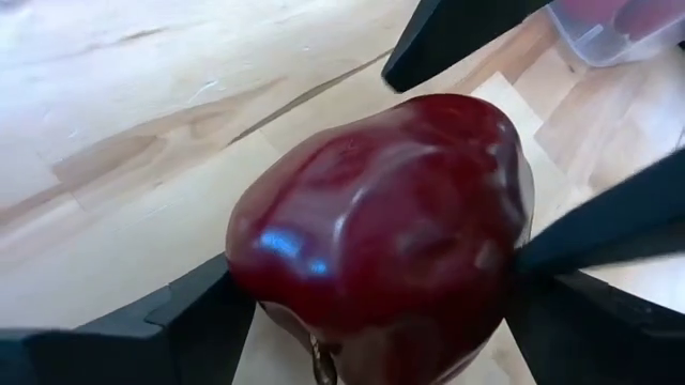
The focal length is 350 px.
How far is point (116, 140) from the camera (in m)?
0.117
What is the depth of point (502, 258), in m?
0.076
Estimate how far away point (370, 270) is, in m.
0.065
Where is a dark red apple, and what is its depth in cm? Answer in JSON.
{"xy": [375, 235], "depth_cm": 6.6}
